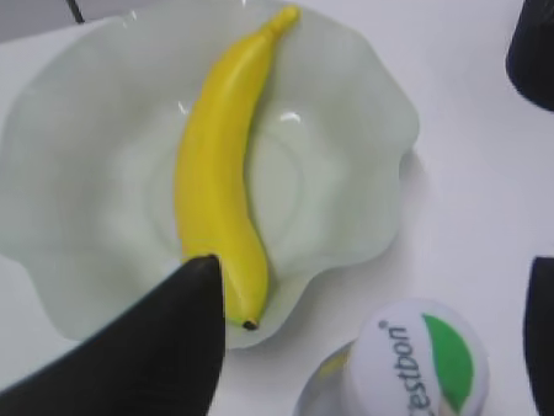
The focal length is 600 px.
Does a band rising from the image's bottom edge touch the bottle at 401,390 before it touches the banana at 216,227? yes
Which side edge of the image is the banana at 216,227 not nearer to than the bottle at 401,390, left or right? right
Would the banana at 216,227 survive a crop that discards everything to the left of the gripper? no
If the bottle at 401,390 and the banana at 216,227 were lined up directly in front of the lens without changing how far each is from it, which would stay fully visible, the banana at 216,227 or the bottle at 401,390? the bottle
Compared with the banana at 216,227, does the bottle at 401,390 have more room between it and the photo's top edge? yes
